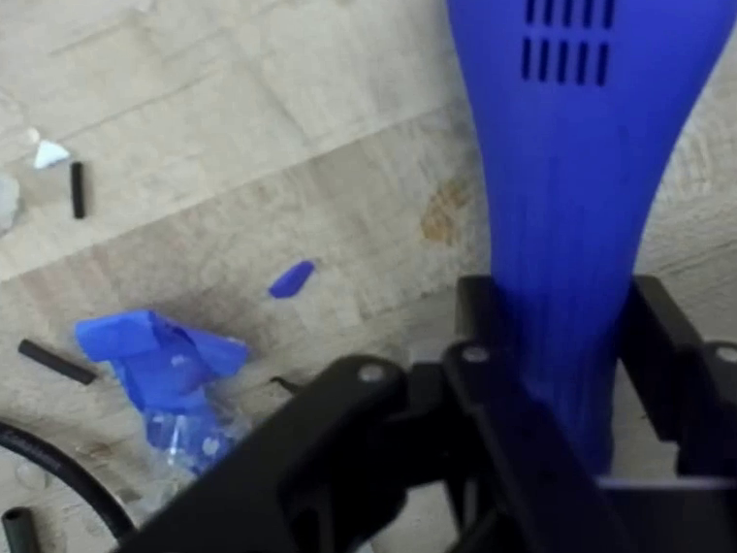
How much farther the surface at (71, 540) is than the surface at (463, 371) from the camera: 11 centimetres.
The distance from the surface at (71, 540) to the surface at (499, 152) is 18 centimetres.
The surface at (499, 152) lies at roughly 14 centimetres from the camera.
In this image, the depth of the surface at (566, 37) is roughly 12 centimetres.
Of the pair the surface at (5, 427) and the surface at (32, 50), the one farther out is the surface at (5, 427).
In this image, the depth of the surface at (13, 201) is roughly 18 centimetres.
